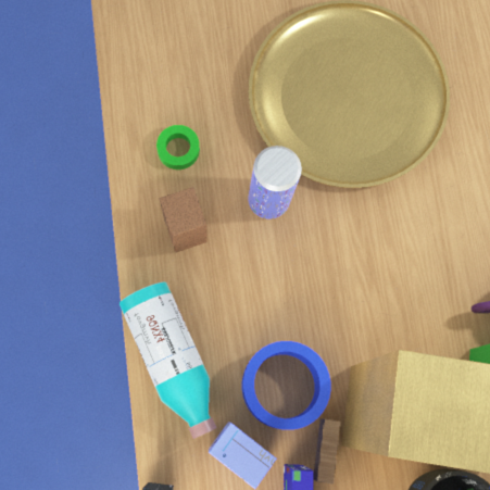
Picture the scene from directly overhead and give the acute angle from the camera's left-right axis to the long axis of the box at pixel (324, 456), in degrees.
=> 82°
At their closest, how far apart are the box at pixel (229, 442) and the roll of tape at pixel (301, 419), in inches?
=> 0.9 inches
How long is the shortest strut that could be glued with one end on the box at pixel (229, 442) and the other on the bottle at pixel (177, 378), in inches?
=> 0.3 inches
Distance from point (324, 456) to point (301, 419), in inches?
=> 2.0 inches
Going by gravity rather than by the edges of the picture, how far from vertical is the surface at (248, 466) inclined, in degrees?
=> 90°
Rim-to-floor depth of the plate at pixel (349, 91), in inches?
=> 0.8 inches
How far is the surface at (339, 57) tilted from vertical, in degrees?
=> 90°
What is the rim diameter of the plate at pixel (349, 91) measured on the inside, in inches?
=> 9.8 inches
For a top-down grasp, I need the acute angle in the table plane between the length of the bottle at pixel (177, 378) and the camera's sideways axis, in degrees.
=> 65°
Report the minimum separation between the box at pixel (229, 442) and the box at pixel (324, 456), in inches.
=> 2.1 inches
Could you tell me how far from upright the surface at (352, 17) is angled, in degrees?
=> 69°
